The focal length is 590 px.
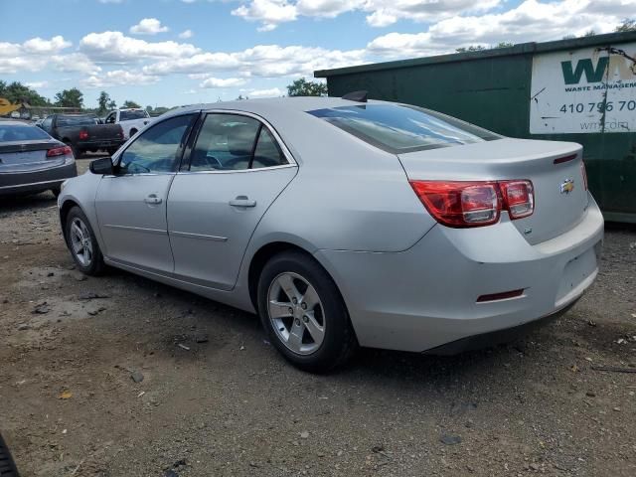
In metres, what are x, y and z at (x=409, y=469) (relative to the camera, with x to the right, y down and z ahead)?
(0.40, 1.01, 2.56)

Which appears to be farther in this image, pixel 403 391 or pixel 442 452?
pixel 403 391

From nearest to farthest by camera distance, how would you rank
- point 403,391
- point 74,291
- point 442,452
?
point 442,452
point 403,391
point 74,291

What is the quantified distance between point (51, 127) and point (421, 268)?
68.6 ft

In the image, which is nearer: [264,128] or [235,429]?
[235,429]

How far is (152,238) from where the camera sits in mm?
4406

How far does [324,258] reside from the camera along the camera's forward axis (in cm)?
308

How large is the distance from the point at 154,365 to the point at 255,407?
35.7 inches

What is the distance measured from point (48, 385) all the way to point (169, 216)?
134 centimetres

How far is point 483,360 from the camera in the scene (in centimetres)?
349

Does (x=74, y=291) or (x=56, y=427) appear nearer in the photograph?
(x=56, y=427)

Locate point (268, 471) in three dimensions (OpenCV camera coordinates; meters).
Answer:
(-0.22, 1.03, 2.59)

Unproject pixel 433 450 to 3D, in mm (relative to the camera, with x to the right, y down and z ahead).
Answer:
(527, 966, 2674)

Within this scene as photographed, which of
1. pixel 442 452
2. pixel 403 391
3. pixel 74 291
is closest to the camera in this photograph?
pixel 442 452

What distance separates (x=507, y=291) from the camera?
2748 mm

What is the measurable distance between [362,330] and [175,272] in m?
1.75

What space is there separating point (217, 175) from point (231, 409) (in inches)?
60.7

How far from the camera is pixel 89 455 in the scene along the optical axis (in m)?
2.77

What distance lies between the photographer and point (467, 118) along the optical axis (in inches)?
275

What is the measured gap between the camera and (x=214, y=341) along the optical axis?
4.00m

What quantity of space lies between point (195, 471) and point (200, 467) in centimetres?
3

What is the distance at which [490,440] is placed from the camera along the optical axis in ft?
8.93

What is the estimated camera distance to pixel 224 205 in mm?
3695
